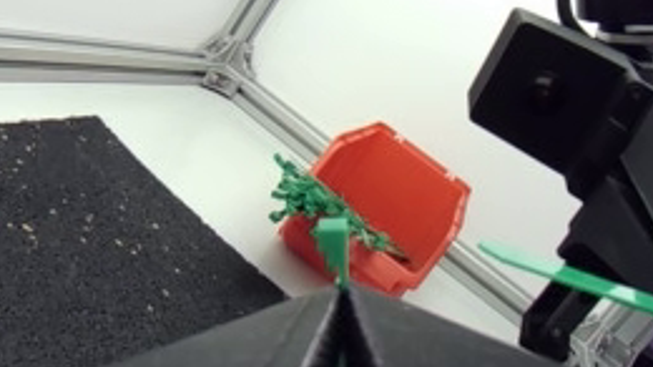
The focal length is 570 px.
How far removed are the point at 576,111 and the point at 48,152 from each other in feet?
1.286

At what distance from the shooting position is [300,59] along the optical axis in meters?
0.857

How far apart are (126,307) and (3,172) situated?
0.452 ft

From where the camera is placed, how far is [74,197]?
399 mm

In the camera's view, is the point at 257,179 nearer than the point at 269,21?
Yes

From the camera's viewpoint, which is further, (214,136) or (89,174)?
(214,136)

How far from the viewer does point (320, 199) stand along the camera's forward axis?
1.422ft

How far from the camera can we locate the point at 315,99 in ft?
2.816

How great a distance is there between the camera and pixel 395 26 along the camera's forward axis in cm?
80.2

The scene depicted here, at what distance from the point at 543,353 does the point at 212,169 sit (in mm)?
471

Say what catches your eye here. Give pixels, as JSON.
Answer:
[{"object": "tie", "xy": [624, 292]}]

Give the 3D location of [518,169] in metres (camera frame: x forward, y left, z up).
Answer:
(0.773, -0.271, 0.017)

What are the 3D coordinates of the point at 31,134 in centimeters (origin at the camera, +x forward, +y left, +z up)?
(42.5, 24.4, 3.7)

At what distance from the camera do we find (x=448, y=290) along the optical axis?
0.732 metres

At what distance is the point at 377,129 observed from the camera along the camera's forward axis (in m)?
0.697

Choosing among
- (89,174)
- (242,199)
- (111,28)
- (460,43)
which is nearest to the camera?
(89,174)

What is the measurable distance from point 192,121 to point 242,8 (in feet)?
0.789

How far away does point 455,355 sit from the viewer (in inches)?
2.45
